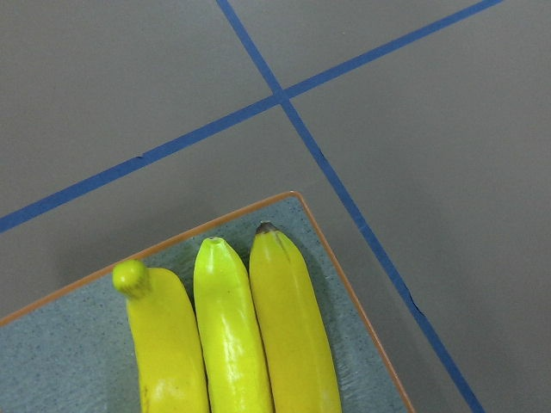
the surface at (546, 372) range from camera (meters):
0.365
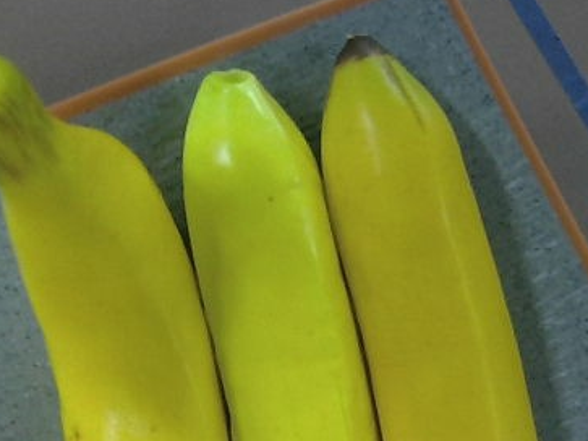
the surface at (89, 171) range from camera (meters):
0.159
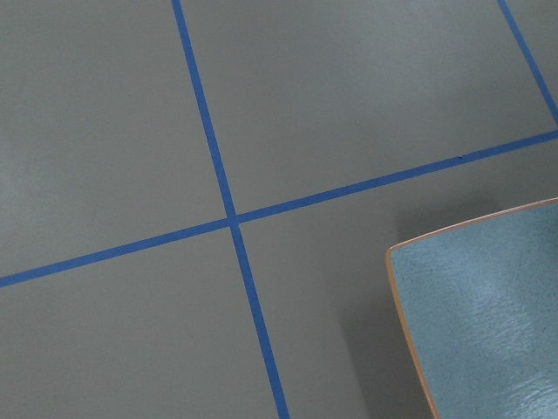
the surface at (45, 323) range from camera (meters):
0.408
